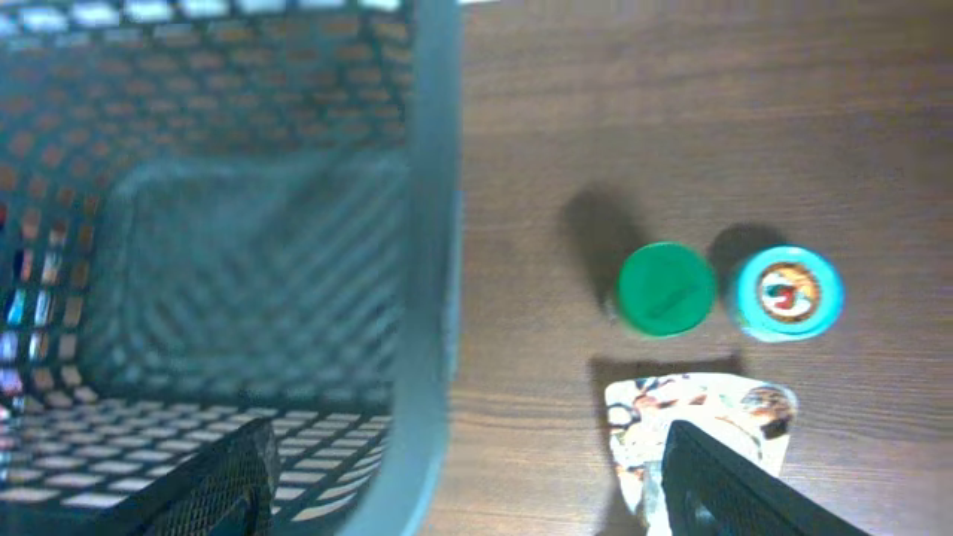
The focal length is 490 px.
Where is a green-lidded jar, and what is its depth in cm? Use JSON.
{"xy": [666, 288], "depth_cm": 33.6}
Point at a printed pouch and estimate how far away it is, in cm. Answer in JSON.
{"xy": [709, 399], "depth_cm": 38.5}
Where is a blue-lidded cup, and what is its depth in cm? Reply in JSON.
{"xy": [789, 292], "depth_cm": 37.1}
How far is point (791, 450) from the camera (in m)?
0.380
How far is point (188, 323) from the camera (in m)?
0.450
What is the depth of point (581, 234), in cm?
43.5
